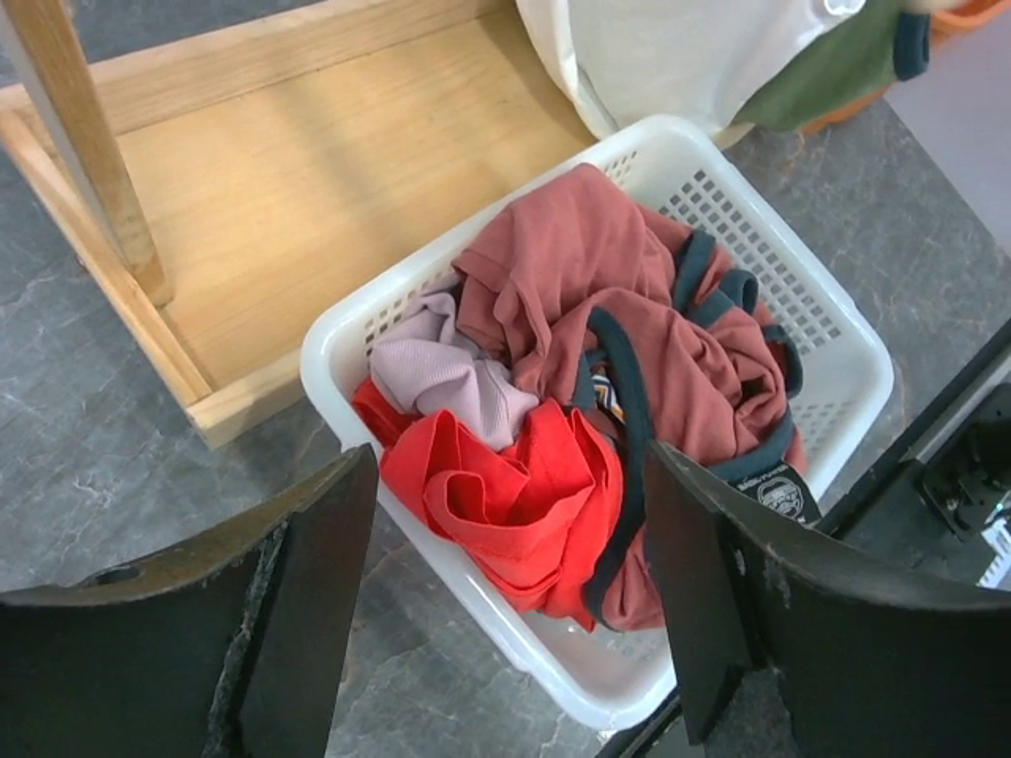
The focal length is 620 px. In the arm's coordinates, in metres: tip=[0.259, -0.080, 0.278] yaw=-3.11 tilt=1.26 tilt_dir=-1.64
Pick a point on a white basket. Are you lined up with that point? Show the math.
White basket: pixel (608, 679)
Spot straight below the gripper: (412, 537)
Error right in the image ≈ 0.107 m
Error up in the image ≈ -0.067 m
Image right, in the arm's axes = (cos(yaw), sin(yaw)) = (cos(-3.11), sin(-3.11)) = (-1.000, -0.032)
Image up, in the arm's axes = (-sin(yaw), cos(yaw)) = (0.032, -1.000)
Move = error right × image right + error up × image up = 0.107 × (-1.000, -0.032) + (-0.067) × (0.032, -1.000) = (-0.109, 0.064) m
New position = tip + move = (0.259, -0.080) + (-0.109, 0.064) = (0.150, -0.016) m
Length of the move = √((-0.109)² + 0.064²) = 0.126 m
Lined up (within 0.02 m)? 0.126 ≥ 0.02, so no
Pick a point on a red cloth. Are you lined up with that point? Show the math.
Red cloth: pixel (468, 498)
Spot straight below the gripper: (412, 537)
Error right in the image ≈ 0.020 m
Error up in the image ≈ 0.014 m
Image right, in the arm's axes = (cos(yaw), sin(yaw)) = (cos(-3.11), sin(-3.11)) = (-1.000, -0.032)
Image up, in the arm's axes = (-sin(yaw), cos(yaw)) = (0.032, -1.000)
Move = error right × image right + error up × image up = 0.020 × (-1.000, -0.032) + 0.014 × (0.032, -1.000) = (-0.020, -0.015) m
New position = tip + move = (0.259, -0.080) + (-0.020, -0.015) = (0.239, -0.095) m
Length of the move = √((-0.020)² + (-0.015)²) = 0.025 m
Lined up (within 0.02 m)? 0.025 ≥ 0.02, so no
